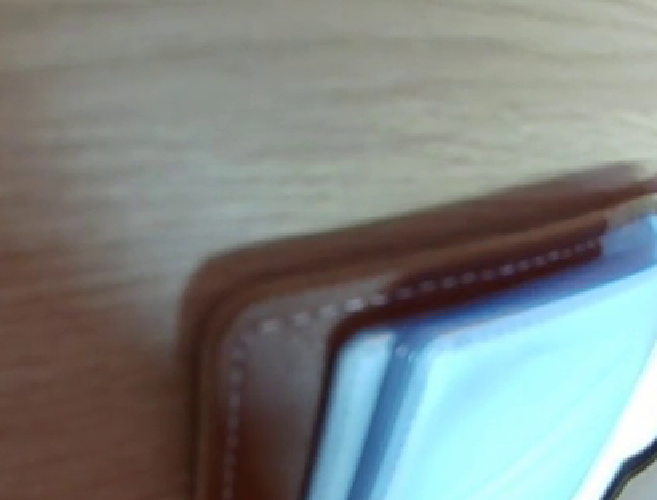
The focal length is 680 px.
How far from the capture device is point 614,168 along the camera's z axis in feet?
0.295

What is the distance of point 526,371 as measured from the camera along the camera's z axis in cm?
7.8

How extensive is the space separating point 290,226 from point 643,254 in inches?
2.25

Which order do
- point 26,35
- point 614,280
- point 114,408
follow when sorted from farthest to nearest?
1. point 614,280
2. point 114,408
3. point 26,35

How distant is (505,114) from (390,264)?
2.1 centimetres

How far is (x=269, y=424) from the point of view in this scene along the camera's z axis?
6.7 centimetres

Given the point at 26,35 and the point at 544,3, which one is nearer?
the point at 26,35

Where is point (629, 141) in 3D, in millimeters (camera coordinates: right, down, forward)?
(44, -16, 89)

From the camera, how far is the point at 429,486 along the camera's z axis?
80mm

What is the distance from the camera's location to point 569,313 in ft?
0.254

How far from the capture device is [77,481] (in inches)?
2.40

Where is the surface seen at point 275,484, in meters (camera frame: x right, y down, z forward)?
(-0.006, 0.026, 0.072)

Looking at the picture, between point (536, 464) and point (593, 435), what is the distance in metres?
0.018

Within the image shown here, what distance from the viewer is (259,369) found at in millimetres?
63

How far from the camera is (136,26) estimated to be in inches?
1.70

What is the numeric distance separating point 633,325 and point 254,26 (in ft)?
0.239

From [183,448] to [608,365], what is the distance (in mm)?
63

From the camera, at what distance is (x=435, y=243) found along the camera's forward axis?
0.074 meters

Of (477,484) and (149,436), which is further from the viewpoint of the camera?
(477,484)

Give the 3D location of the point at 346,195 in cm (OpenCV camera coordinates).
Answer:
(0.2, -0.5, 6.2)

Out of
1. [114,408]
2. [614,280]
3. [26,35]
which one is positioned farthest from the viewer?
[614,280]
